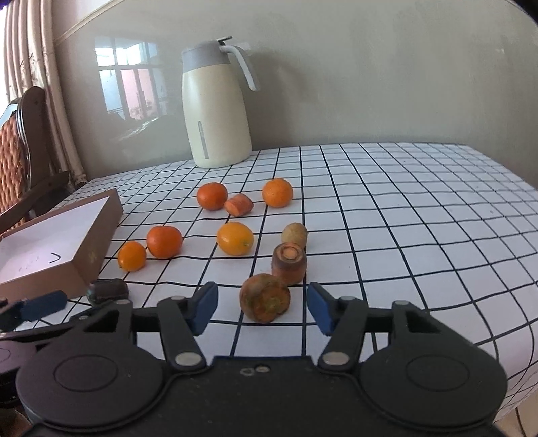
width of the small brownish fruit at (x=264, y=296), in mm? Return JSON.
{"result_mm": 34}
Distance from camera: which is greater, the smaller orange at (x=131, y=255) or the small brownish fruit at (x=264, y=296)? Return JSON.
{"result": "smaller orange"}
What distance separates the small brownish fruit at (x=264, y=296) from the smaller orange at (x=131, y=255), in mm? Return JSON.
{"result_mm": 157}
